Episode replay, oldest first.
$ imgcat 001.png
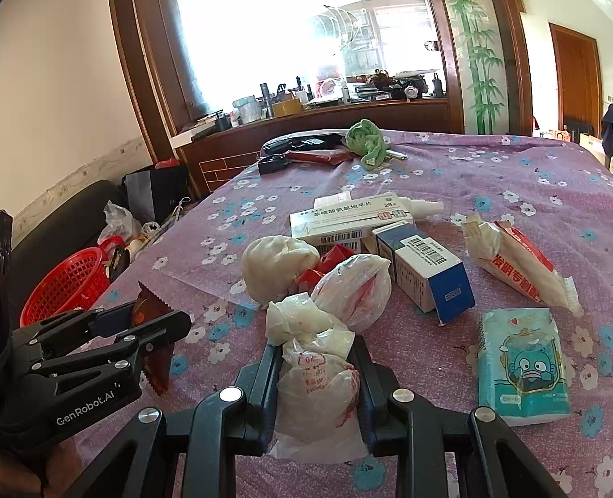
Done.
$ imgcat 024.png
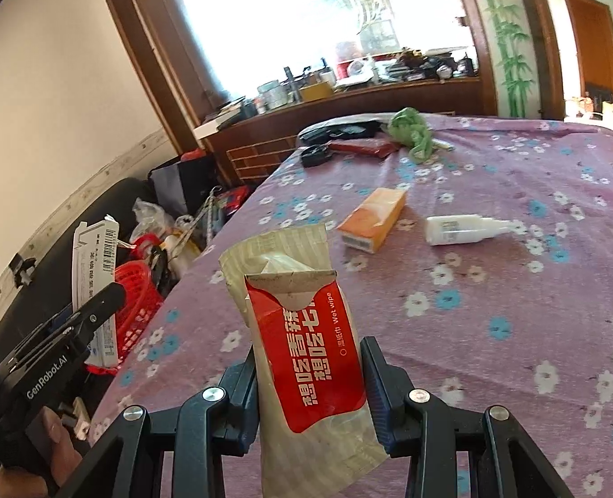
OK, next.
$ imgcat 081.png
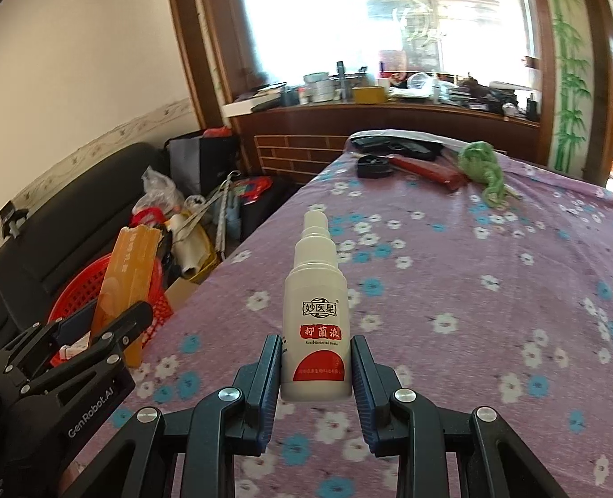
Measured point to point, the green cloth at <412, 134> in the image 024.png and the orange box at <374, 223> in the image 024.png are twenty-seven centimetres apart.
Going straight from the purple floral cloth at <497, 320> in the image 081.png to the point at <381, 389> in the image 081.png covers twenty centimetres.
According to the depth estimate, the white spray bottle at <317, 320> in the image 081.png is eleven centimetres from the camera.
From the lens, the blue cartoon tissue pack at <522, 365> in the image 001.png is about eleven centimetres away.
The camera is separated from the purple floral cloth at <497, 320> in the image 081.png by twenty-one centimetres.
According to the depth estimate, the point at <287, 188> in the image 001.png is forty-seven centimetres from the camera.
